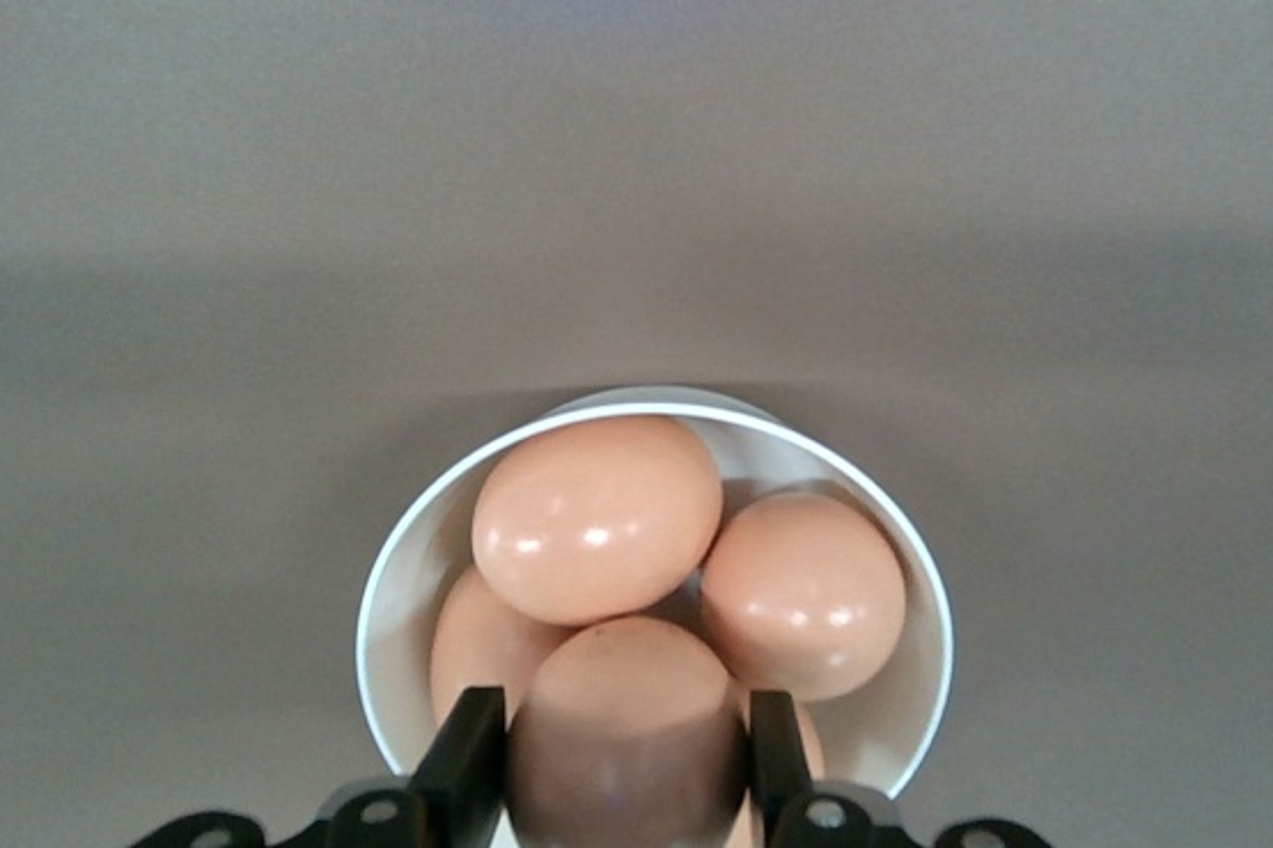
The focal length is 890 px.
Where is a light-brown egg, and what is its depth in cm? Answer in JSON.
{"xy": [803, 578], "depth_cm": 17.3}
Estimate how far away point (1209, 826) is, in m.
0.25
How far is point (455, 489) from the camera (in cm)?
17.3
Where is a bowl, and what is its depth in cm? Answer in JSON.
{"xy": [879, 727], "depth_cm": 19.0}
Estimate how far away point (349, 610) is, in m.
0.23
